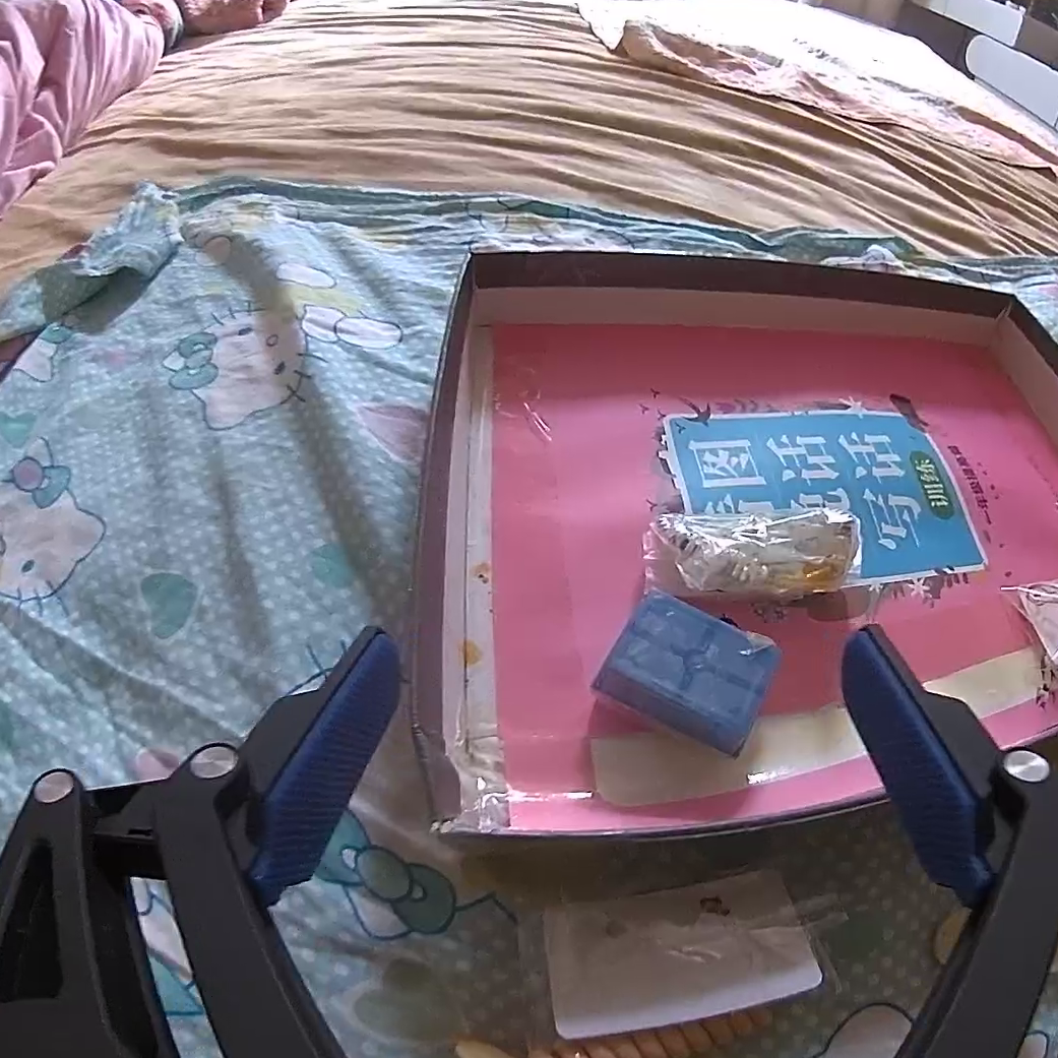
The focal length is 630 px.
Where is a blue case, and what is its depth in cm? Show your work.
Position in the image: (682, 668)
Edge pixels: (662, 726), (714, 618)
Size in pixels = √((714 − 662)² + (726 − 618)²) = 120 px
Real size ≈ 3.2 cm
Depth = focal length × real size ÷ size in pixels = 630 × 3.2 ÷ 120 = 16.8 cm
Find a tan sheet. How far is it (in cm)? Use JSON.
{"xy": [389, 85], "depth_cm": 51.9}
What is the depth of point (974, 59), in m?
1.608
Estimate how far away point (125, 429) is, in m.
0.218
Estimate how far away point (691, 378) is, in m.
0.266
